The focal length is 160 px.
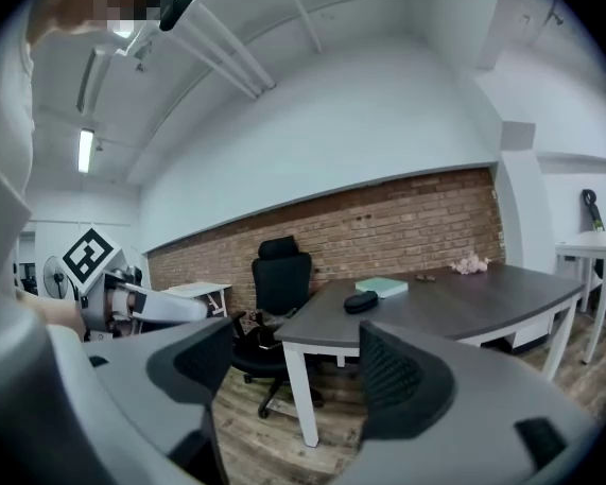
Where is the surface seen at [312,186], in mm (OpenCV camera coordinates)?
(74, -419, 1152)

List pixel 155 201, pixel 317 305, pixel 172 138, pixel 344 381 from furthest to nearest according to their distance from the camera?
pixel 155 201, pixel 172 138, pixel 344 381, pixel 317 305

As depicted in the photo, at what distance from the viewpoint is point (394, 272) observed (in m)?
1.063

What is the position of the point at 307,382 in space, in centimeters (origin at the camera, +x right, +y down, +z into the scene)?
(2.4, 55.4, 51.5)

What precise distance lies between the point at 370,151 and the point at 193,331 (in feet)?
4.194

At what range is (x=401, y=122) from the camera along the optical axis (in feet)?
2.974

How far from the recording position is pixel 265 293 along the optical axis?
121.2 cm

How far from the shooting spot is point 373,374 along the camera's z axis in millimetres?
64

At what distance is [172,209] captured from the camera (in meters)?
1.931

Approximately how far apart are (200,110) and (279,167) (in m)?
1.856

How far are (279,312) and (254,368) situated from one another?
0.453 metres

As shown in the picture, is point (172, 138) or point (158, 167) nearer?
point (172, 138)

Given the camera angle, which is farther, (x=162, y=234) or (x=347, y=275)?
(x=162, y=234)

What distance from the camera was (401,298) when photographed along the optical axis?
24.50 inches

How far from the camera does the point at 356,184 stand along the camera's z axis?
105.7cm

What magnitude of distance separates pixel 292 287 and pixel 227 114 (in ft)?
7.068

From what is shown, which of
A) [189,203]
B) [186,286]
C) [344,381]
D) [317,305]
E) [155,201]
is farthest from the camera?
[155,201]

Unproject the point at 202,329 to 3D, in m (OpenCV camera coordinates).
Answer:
(-0.048, 0.042, 0.063)

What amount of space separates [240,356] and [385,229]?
1.270 metres

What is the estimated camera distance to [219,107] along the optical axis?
5.334 ft

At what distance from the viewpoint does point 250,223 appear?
1.524 meters

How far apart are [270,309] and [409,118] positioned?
5.862ft
